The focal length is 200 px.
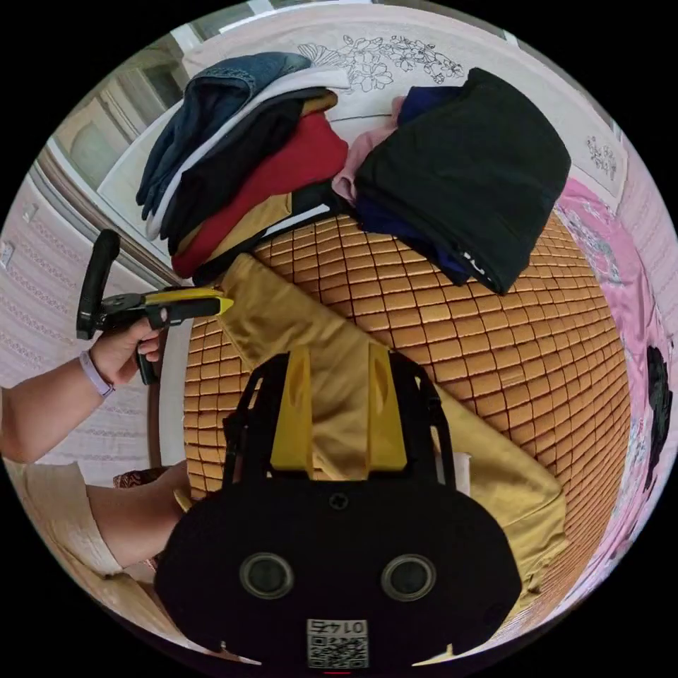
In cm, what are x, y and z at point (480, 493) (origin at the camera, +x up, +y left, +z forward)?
(-14.2, -13.5, 12.8)

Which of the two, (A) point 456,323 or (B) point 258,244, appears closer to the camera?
(A) point 456,323

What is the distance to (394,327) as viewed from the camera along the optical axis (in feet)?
0.651

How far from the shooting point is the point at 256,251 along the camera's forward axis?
11.46 inches

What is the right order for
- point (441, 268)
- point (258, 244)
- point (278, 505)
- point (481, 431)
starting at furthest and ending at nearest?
point (258, 244), point (441, 268), point (481, 431), point (278, 505)

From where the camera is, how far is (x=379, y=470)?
5.8cm

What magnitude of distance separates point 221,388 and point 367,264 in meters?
0.238

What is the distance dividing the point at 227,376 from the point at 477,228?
0.323 metres

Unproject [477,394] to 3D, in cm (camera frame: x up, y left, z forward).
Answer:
(-4.7, -13.3, 16.0)

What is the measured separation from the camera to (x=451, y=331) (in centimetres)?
18.5

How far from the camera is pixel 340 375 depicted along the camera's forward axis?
0.194 metres

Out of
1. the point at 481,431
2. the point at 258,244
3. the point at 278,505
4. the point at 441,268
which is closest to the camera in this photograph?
the point at 278,505

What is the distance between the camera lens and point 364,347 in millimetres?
198

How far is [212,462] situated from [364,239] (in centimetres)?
34.9

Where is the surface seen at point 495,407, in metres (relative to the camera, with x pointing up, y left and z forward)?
(-0.060, -0.152, 0.152)

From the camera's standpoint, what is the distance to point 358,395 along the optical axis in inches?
7.23

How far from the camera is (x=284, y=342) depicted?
0.713ft

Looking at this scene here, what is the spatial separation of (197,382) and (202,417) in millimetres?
49

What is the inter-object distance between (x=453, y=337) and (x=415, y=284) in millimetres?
73

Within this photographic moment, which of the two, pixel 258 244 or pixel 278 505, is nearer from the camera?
pixel 278 505

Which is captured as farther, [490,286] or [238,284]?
[238,284]

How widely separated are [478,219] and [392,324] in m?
0.140

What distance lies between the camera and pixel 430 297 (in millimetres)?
201
